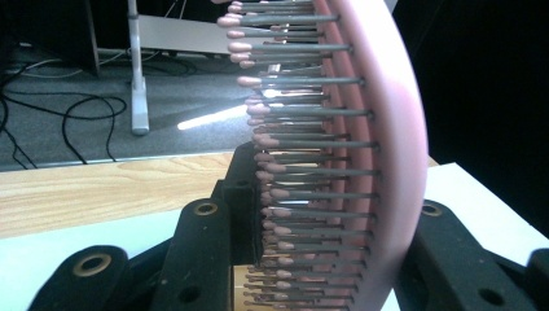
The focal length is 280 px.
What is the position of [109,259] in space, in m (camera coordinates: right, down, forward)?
(-0.035, 0.022, 0.059)

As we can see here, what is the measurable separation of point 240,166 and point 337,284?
0.152 ft

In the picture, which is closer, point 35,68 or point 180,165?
point 180,165

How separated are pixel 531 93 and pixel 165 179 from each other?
1.100 metres

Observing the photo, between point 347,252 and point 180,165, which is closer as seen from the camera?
point 347,252

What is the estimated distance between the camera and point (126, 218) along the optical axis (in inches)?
10.59

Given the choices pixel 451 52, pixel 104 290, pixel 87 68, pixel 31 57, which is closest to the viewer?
pixel 104 290

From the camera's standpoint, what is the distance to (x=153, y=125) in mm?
1334

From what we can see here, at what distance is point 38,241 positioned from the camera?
0.216 m

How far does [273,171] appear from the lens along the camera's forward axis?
0.246ft

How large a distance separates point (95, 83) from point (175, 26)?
529mm

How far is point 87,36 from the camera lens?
1.223m

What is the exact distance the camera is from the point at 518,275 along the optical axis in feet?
0.198

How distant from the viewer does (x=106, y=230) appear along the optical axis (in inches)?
9.28

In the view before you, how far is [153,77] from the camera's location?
1.651 metres

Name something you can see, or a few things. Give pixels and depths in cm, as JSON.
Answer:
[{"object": "brush", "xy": [363, 156], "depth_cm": 6.3}]

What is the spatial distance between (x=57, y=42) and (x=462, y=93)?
1810mm

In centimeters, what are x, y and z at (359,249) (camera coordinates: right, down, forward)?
(2.1, 2.3, 6.9)
